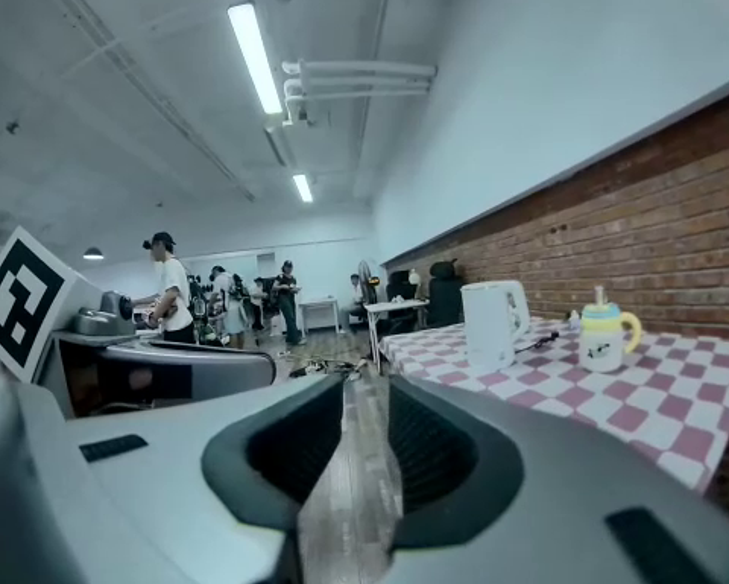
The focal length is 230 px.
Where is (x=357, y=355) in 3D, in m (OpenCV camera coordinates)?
(-0.093, 0.875, 3.141)

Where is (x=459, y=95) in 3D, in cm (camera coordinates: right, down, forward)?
(69.5, -139.0, 123.4)

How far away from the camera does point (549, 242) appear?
3.373ft

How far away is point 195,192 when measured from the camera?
383.8 cm

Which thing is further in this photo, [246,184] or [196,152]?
[246,184]

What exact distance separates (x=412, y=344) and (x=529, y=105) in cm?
130.1

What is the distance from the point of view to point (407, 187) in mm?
2629

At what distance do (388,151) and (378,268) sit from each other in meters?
2.399

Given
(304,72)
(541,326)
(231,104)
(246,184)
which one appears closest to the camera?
(541,326)

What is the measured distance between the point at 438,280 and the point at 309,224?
3500 millimetres

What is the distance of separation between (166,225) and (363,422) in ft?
19.540

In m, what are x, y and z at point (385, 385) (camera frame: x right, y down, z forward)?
(0.200, 0.916, 2.183)

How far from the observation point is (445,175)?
1736mm

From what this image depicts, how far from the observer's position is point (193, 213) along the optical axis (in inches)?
171.86

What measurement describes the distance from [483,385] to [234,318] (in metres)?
3.454

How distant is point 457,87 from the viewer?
1.223 m

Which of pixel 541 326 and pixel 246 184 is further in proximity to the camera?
pixel 246 184

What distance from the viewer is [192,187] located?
11.881 feet

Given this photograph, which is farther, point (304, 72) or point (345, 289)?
point (345, 289)

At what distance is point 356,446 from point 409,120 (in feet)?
10.129

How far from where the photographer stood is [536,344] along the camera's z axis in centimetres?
68.7

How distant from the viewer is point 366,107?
215.0 cm

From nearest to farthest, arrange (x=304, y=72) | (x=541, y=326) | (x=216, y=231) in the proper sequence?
(x=541, y=326) → (x=304, y=72) → (x=216, y=231)
